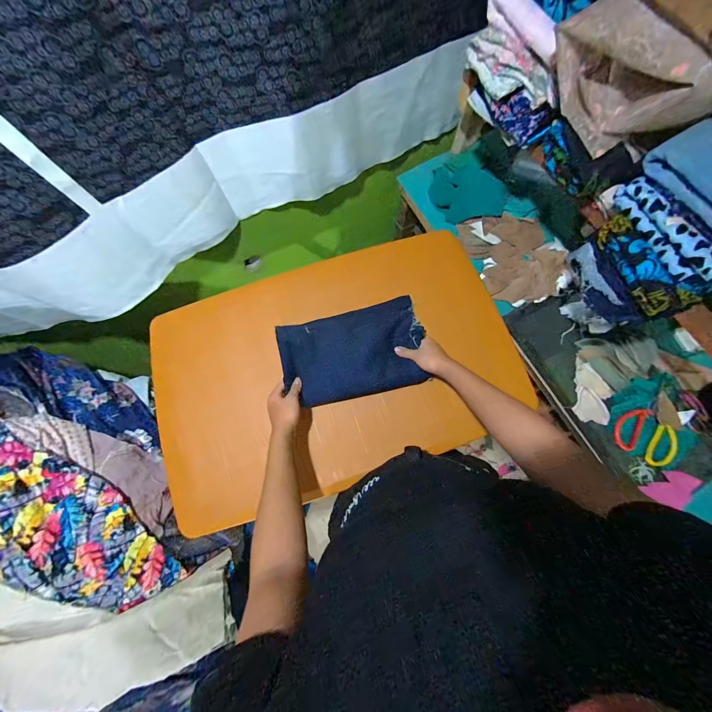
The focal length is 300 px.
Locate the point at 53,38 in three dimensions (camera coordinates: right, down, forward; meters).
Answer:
(-0.397, -0.416, 0.397)

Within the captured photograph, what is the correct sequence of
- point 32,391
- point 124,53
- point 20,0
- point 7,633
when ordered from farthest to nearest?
1. point 32,391
2. point 7,633
3. point 124,53
4. point 20,0

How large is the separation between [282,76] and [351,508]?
30.50 inches

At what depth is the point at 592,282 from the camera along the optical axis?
53.8 centimetres

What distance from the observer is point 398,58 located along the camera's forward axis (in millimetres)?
662

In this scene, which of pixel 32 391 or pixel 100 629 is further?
pixel 32 391

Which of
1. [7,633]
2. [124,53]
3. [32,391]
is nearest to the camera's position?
[124,53]

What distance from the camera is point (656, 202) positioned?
1.437 ft

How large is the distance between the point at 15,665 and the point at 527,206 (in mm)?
1501

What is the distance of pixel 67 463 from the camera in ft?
1.993

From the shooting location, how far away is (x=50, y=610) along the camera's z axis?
53.3 cm

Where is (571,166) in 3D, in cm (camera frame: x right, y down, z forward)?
(36.8, -32.3, 51.5)

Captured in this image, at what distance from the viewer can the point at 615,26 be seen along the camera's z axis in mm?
397

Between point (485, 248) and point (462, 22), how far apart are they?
0.467 metres

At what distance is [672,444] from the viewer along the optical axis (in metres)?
0.671

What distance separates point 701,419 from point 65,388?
1.470m

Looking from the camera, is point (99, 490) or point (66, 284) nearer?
point (99, 490)

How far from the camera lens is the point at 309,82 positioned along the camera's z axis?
0.600 m

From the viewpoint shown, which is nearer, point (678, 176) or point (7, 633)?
point (678, 176)

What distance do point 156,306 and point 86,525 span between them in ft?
2.088

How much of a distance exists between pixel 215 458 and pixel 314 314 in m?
0.411

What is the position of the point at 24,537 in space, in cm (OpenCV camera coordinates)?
(-59.0, 32.2, 53.8)

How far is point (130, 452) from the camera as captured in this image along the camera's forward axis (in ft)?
2.196
